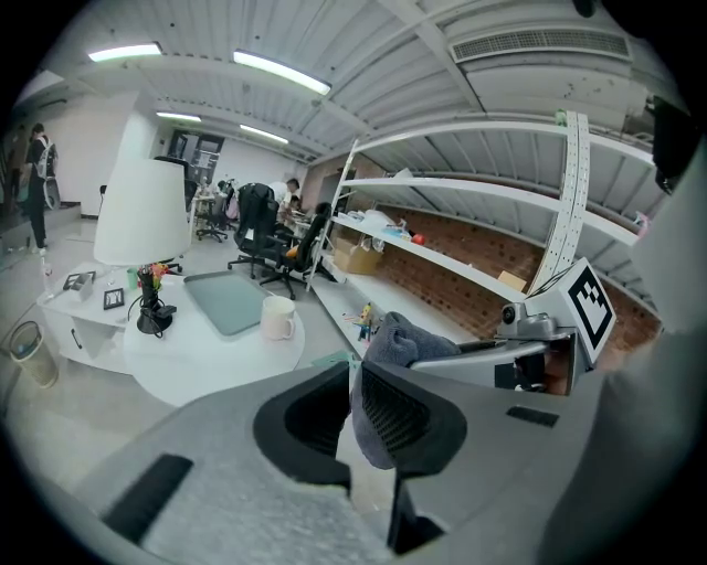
the point at column 386, row 232 range from camera = 1.18 m
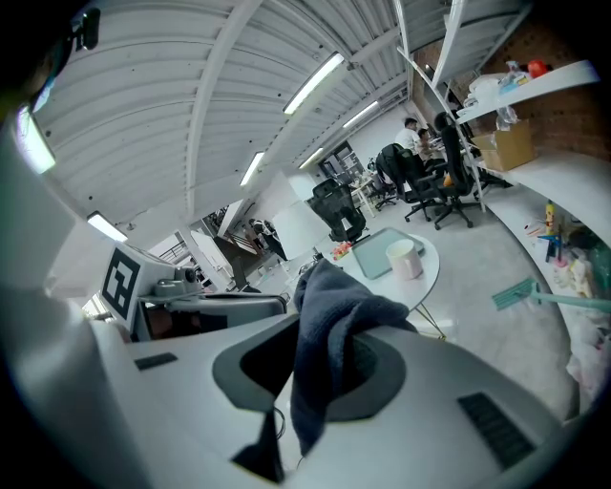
the point at column 417, row 195 range from camera = 1.58 m
